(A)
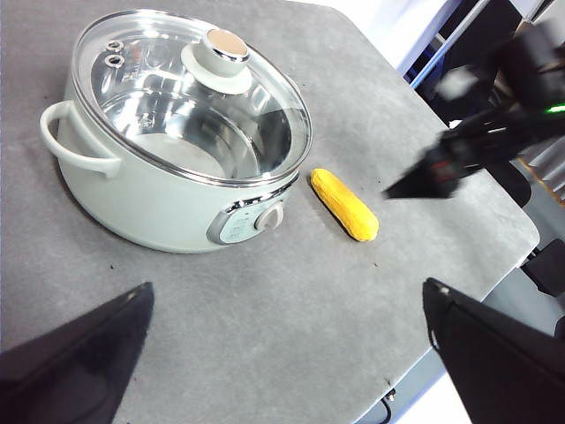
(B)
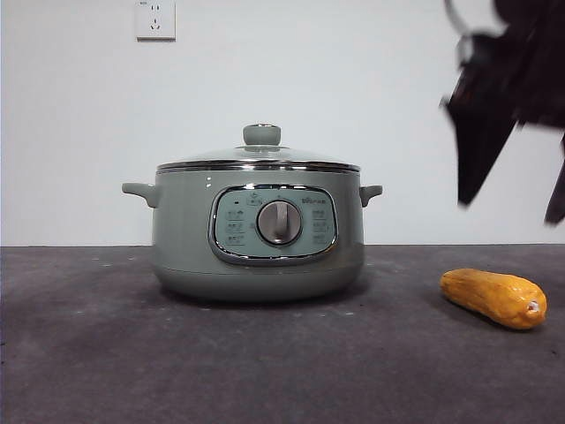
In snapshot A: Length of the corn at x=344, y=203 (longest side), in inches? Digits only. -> 5.4
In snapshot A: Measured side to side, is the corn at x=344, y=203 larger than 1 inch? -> Yes.
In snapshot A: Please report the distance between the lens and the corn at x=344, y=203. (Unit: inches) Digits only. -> 22.8
